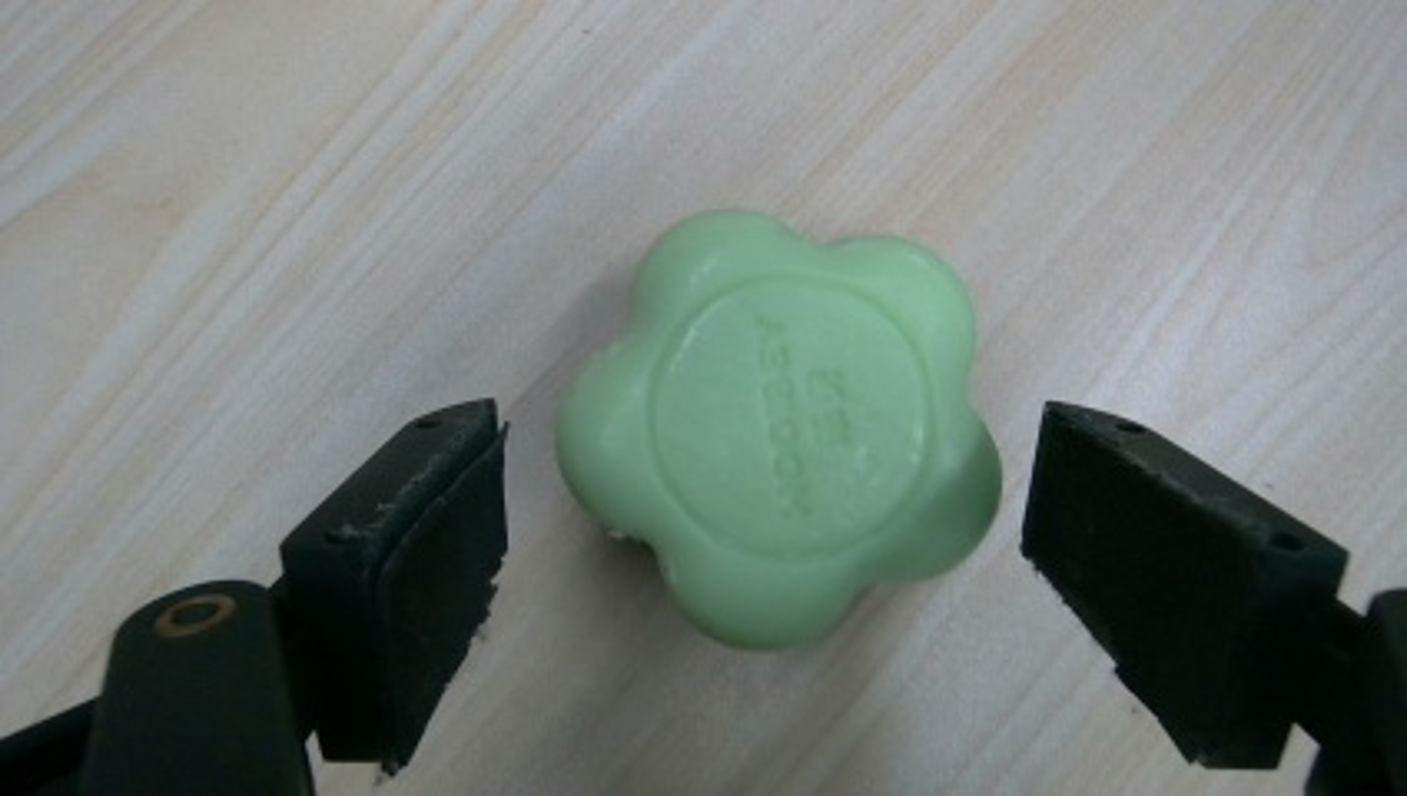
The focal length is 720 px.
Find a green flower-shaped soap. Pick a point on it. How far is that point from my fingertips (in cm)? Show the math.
Where the fingertips would meet: at (765, 446), depth ≈ 11.4 cm
Green flower-shaped soap: at (774, 442), depth ≈ 9.7 cm
Ahead = object depth - fingertip depth = 9.7 - 11.4 = -1.7 cm
Right of the fingertips ≈ 0.0 cm
Down from the fingertips ≈ -0.2 cm
Total distance = √(ahead² + right² + down²) = √((-1.7)² + 0.0² + (-0.2)²) = 1.7 cm
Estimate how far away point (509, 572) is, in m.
0.130
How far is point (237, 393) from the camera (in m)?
0.133
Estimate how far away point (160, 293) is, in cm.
13.5
